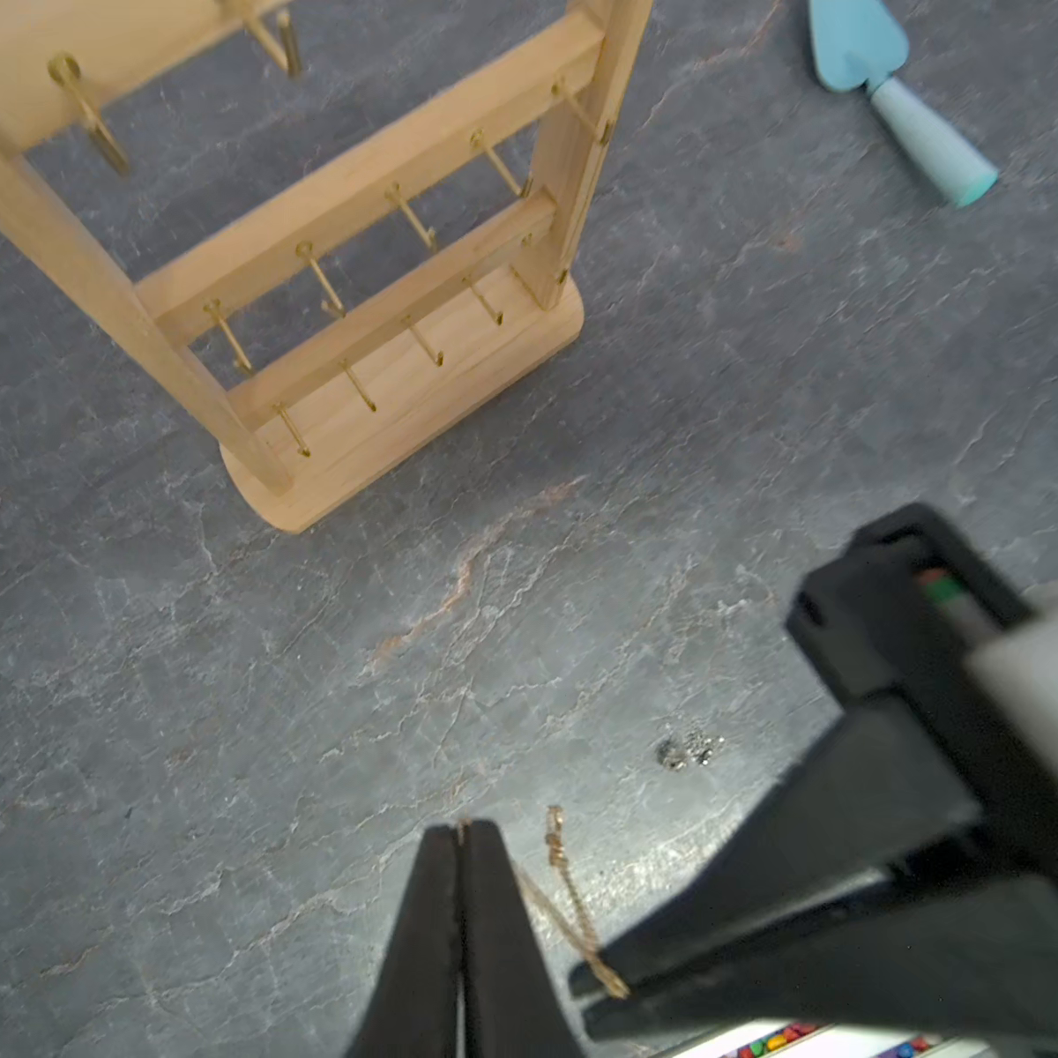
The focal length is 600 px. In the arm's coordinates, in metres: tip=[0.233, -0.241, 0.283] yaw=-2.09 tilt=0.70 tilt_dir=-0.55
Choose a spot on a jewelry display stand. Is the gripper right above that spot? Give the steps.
Jewelry display stand: pixel (398, 431)
Going straight down, the gripper lands at: (435, 719)
Gap right in the image ~ -0.024 m
Gap up in the image ~ 0.166 m
Image right, in the arm's axes = (cos(yaw), sin(yaw)) = (cos(-2.09), sin(-2.09)) = (-0.496, -0.868)
Image up, in the arm's axes = (-sin(yaw), cos(yaw)) = (0.868, -0.496)
Move = gap right * image right + gap up * image up = -0.024 * (-0.496, -0.868) + 0.166 * (0.868, -0.496) = (0.156, -0.062) m
Target = tip + move = (0.233, -0.241) + (0.156, -0.062) = (0.389, -0.303) m
Distance to move = sqrt(0.156**2 + (-0.062)**2) = 0.168 m
Lined up (within 0.02 m)? 0.168 >= 0.02, so no
